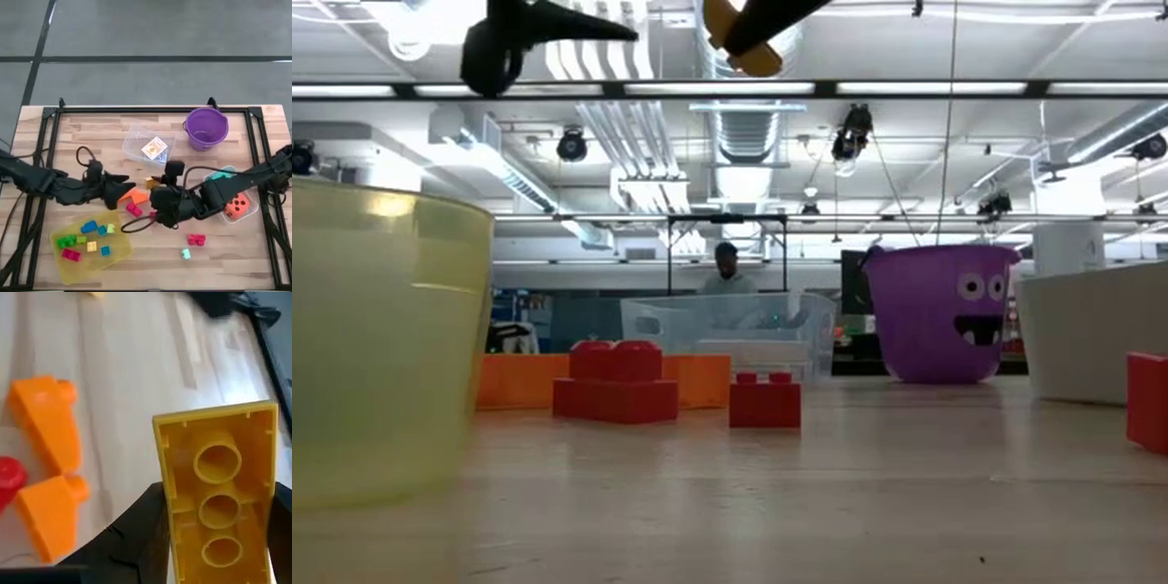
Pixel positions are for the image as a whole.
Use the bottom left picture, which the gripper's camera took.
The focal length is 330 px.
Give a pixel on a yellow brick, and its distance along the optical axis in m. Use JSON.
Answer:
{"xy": [217, 508], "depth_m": 0.093}

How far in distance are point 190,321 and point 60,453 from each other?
13.43 inches

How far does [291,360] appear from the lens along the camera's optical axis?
2634mm

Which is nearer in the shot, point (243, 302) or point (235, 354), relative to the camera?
point (235, 354)

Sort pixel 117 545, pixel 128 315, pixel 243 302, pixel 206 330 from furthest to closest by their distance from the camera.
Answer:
1. pixel 243 302
2. pixel 206 330
3. pixel 128 315
4. pixel 117 545

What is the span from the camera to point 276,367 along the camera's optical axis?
0.579 metres

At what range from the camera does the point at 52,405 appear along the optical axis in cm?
31.9

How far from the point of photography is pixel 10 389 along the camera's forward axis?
1.036 ft

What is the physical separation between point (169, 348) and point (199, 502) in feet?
1.374

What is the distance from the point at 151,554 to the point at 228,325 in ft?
1.919

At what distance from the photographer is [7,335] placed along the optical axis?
36.5 cm

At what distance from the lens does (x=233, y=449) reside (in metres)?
0.082

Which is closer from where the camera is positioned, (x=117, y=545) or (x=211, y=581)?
(x=117, y=545)

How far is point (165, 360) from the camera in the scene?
46.6cm

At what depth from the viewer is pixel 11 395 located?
1.056 feet

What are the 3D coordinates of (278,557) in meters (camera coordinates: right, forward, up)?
(0.035, 0.083, -0.032)

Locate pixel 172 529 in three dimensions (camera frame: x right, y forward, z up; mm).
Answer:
(8, 93, -26)

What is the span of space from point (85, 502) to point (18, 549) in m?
0.070
